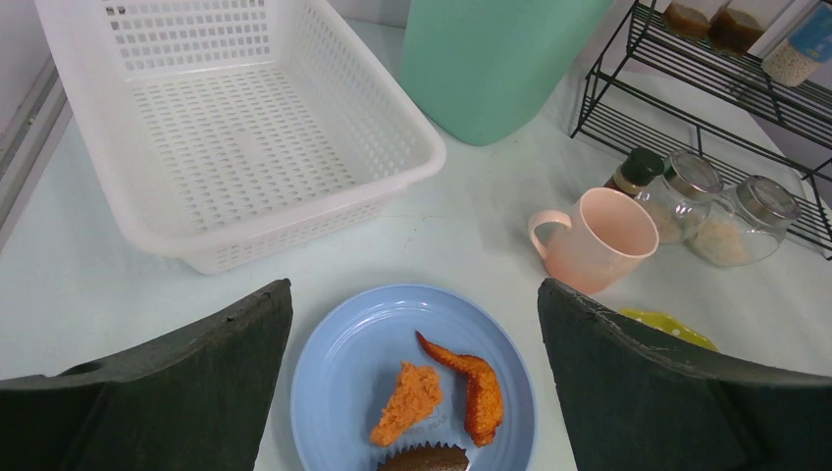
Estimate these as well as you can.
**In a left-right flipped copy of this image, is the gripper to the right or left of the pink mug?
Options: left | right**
right

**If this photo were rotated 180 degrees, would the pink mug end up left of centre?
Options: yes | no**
yes

